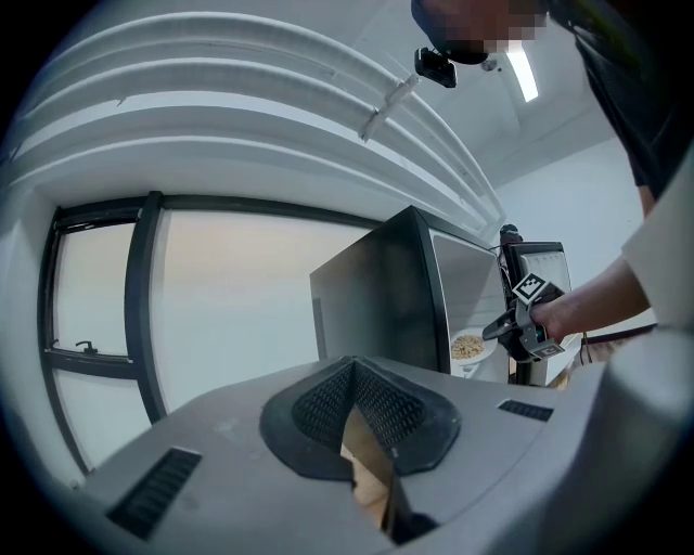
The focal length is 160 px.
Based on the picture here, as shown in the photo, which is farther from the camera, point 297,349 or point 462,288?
point 297,349

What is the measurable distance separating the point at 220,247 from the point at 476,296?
43.86 inches

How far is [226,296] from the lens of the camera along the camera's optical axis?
27.52 inches

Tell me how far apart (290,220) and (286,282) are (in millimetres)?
392

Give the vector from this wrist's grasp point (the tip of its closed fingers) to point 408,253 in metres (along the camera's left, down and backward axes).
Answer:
(-0.056, -0.078, -0.057)

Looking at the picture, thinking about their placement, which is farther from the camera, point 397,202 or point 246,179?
point 397,202

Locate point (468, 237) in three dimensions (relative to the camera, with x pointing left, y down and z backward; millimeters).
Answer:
(-202, -65, -235)

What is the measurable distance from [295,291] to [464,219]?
84.35 inches

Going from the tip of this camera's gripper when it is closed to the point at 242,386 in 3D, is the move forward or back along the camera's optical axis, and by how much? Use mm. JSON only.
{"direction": "back", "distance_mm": 44}

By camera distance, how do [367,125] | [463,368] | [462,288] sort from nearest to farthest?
[463,368]
[462,288]
[367,125]

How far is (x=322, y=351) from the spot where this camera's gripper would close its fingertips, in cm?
31.4

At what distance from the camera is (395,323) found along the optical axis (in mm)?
185

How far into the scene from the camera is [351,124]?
64.9 centimetres

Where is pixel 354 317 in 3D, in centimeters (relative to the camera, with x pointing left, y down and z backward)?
(-0.9, 6.5, -25.7)

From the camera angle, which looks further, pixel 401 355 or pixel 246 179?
pixel 246 179

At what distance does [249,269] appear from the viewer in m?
0.787

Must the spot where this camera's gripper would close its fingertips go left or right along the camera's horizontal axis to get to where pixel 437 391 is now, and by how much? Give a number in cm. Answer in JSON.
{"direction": "right", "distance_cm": 3.3}

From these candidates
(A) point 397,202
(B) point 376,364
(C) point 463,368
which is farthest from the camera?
(A) point 397,202

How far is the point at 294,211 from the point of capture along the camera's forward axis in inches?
37.96

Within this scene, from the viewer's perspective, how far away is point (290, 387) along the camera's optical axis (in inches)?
2.70

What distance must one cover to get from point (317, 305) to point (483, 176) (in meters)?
1.703

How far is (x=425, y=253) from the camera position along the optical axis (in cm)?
15.5

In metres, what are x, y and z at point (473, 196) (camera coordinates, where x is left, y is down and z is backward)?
(-1.301, -0.832, -1.365)

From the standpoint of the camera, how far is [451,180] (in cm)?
112.7

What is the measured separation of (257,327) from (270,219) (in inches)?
24.41

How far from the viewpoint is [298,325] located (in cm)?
84.8

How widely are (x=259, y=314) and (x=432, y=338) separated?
826mm
